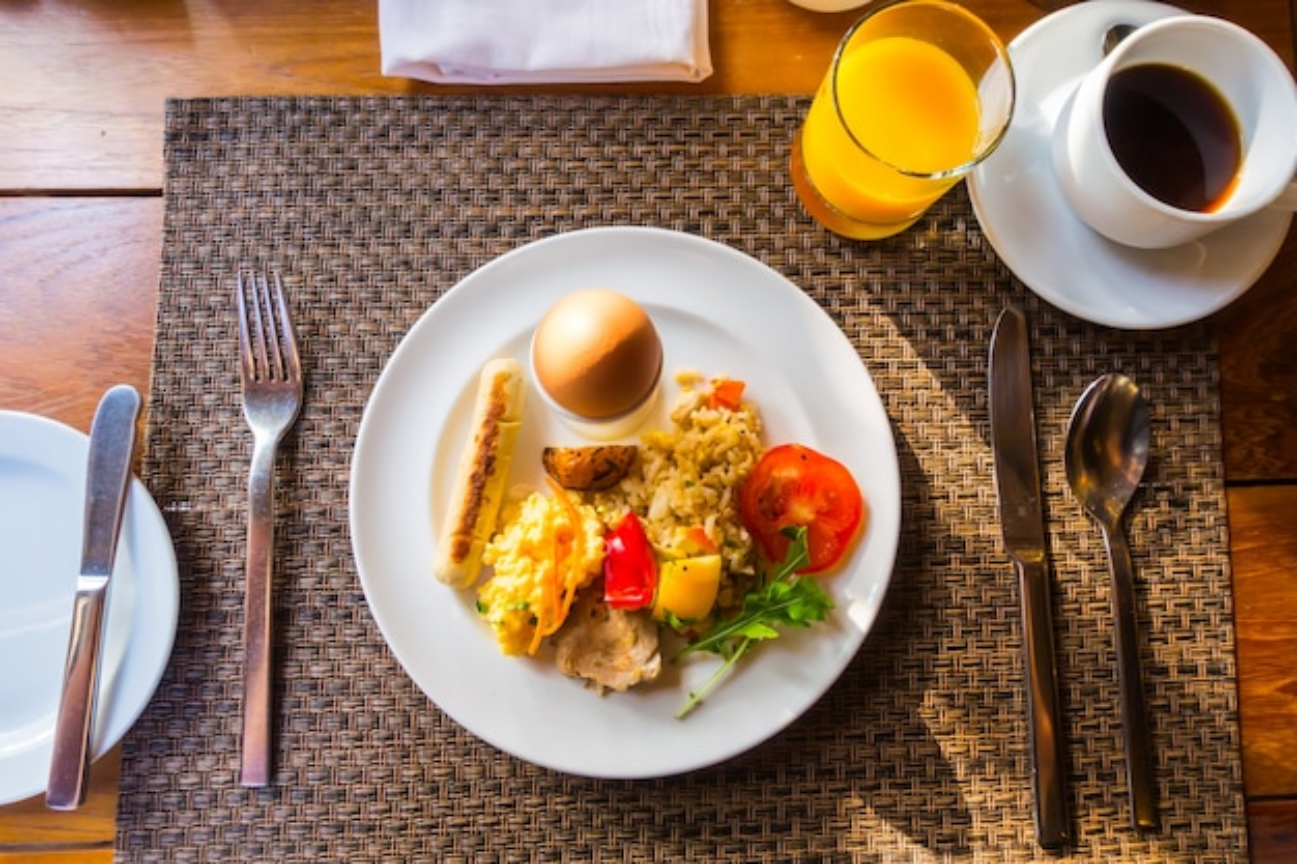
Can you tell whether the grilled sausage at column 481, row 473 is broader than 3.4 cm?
no
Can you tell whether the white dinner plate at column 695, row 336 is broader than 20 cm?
yes
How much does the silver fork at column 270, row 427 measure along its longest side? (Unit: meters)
It measures roughly 0.233 m.
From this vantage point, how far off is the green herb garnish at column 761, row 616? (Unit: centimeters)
Roughly 61.3 cm from the viewpoint.
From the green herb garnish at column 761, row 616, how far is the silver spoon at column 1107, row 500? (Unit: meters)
It's about 0.174 m.
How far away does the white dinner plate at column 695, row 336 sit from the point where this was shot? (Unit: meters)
0.657 m, roughly.
